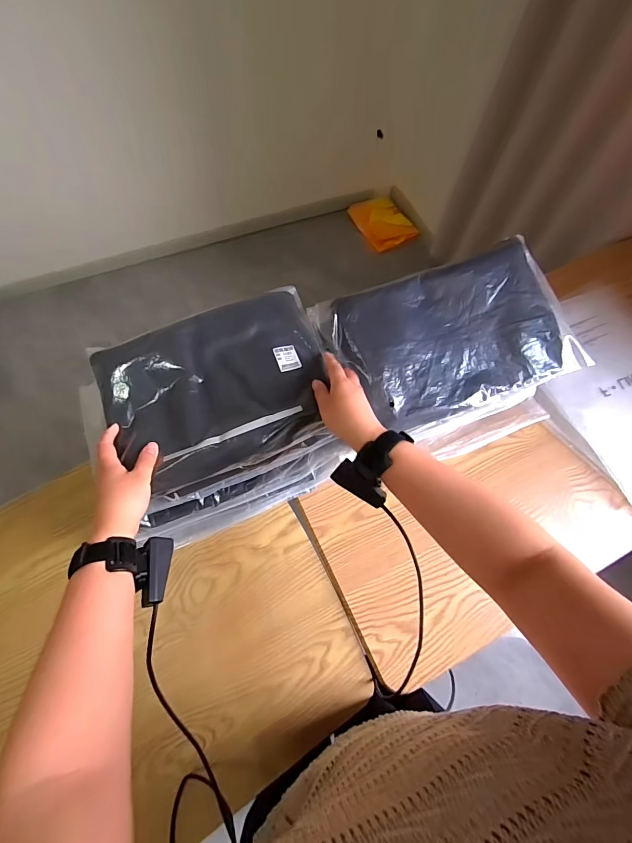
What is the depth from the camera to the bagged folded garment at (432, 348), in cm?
55.2
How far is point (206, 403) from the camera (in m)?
0.491
